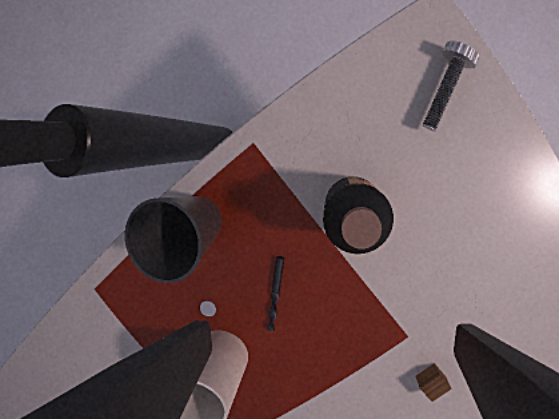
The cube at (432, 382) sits 389 mm from the camera.
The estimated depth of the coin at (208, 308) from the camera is 438 mm.
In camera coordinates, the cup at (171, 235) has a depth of 401 mm.
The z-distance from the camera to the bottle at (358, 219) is 275 mm.
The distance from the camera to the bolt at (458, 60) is 334 mm.
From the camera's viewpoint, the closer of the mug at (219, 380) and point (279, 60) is the mug at (219, 380).
